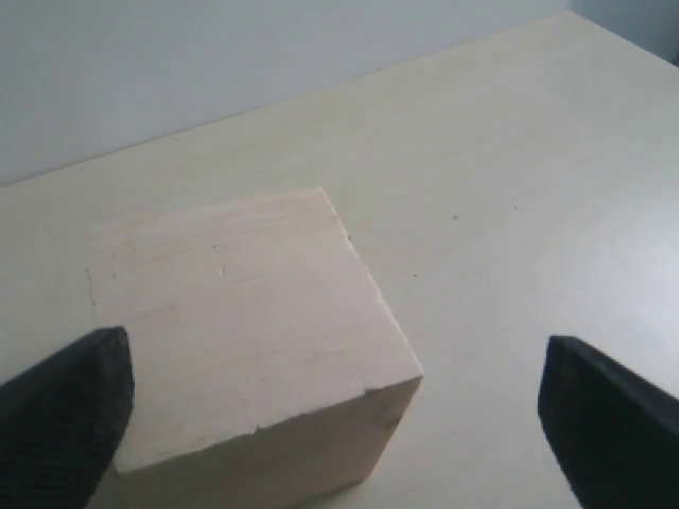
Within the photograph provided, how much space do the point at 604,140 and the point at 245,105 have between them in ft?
0.860

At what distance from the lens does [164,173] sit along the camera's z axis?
286 millimetres

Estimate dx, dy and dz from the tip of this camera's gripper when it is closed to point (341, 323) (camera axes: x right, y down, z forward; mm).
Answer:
(-1, -6, 25)

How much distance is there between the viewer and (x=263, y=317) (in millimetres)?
142

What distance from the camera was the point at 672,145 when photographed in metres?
0.401

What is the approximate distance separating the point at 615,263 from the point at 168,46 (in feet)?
0.901

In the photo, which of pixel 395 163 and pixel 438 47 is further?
pixel 438 47

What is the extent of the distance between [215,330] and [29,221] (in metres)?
0.162

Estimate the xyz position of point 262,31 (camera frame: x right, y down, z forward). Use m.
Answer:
(-0.044, -0.119, 0.312)

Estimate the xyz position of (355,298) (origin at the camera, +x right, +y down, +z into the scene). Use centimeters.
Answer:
(0.5, 2.0, 15.2)

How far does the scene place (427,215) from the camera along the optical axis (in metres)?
0.300

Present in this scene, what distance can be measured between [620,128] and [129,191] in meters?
0.356

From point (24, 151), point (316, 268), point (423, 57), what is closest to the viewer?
point (316, 268)

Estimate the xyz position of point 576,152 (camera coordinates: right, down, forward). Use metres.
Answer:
(0.169, -0.056, 0.372)

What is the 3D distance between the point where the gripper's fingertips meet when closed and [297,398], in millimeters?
17

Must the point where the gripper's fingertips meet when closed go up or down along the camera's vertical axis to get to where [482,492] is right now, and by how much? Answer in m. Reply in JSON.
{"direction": "down", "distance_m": 0.067}

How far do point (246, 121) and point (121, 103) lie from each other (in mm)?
75

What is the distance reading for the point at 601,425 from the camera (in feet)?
0.317

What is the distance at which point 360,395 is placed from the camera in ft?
0.431

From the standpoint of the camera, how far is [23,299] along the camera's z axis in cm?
22.1

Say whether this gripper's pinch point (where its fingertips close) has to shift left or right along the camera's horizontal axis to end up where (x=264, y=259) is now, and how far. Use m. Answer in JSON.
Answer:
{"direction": "left", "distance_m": 0.023}

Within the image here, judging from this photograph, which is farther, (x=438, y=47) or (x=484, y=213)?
(x=438, y=47)

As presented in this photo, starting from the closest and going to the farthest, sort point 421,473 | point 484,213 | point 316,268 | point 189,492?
point 189,492
point 316,268
point 421,473
point 484,213

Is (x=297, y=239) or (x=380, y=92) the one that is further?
(x=380, y=92)

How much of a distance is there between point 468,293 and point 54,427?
21.0 centimetres

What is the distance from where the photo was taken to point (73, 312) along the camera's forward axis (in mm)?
220

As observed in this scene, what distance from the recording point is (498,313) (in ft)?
0.852
